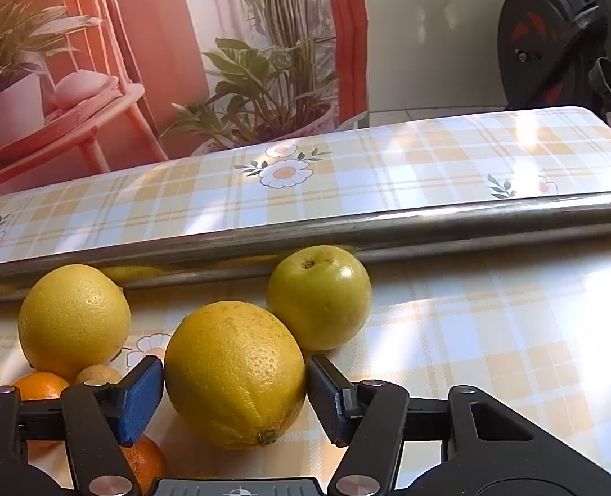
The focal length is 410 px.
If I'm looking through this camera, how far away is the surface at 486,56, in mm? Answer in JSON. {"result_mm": 1172}
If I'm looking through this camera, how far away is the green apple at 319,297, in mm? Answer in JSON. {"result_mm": 171}
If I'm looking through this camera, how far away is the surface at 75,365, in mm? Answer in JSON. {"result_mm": 169}
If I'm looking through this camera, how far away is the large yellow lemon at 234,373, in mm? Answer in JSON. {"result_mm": 121}
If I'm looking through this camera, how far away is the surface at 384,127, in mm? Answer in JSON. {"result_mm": 346}
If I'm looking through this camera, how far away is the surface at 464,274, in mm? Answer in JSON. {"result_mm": 217}
